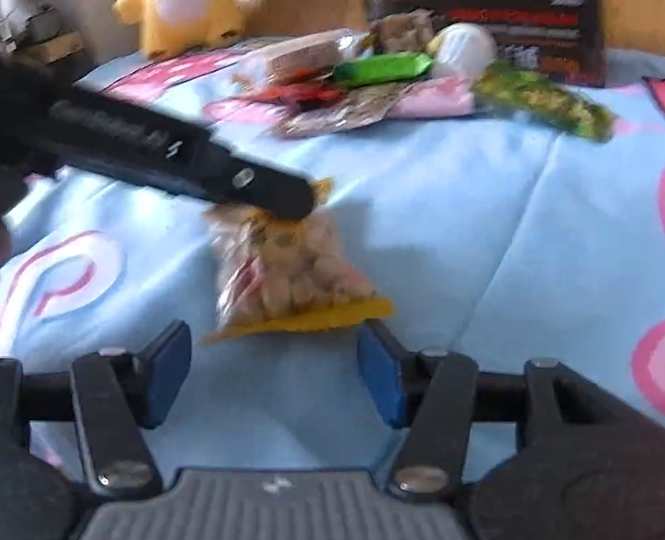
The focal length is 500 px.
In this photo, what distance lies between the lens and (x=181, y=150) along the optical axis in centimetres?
14.6

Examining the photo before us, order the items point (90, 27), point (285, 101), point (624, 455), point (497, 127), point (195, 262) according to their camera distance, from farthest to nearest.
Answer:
point (90, 27)
point (285, 101)
point (497, 127)
point (195, 262)
point (624, 455)

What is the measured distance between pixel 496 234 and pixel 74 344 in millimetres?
179

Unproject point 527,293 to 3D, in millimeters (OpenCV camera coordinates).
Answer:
(70, 9, 171)

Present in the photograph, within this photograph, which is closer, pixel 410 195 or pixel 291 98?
pixel 410 195

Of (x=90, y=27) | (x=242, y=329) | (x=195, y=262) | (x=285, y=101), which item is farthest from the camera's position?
(x=90, y=27)

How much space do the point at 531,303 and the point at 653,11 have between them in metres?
0.47

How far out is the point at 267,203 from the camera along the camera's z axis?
0.547 feet

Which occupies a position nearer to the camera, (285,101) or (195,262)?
(195,262)

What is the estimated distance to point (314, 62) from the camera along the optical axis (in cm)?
34.9

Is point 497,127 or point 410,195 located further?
point 497,127

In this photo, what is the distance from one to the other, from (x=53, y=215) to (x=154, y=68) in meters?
0.38

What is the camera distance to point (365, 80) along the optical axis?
33.1 centimetres

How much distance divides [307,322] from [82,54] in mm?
812

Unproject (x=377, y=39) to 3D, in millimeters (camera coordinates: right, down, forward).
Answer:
(42, -192, 390)

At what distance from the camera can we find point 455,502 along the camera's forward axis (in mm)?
59

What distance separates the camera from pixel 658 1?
40.1 cm

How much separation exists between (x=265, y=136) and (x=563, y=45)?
0.22m

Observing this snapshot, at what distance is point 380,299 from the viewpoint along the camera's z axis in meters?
0.17

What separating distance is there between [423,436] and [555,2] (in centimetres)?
33.6

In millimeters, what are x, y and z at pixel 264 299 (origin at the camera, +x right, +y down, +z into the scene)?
(-22, 10, 165)

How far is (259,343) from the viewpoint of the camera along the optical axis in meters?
0.17

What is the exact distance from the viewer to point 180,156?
146mm
